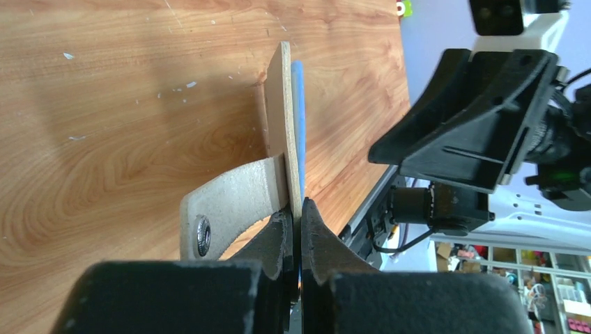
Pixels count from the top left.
The surface at (106, 213) and the surface at (330, 146) differ in depth, and the closer of them is the surface at (106, 213).
The distance from the surface at (31, 31) to the surface at (340, 28) is 340 mm.
Straight-line distance, the surface at (239, 64) to the surface at (106, 213): 147 mm.
The camera is separated from the surface at (513, 266) by 4479 mm.
The range from the camera to the surface at (31, 31) is 134 mm.
From the lens, the surface at (340, 28) is about 398 mm away.
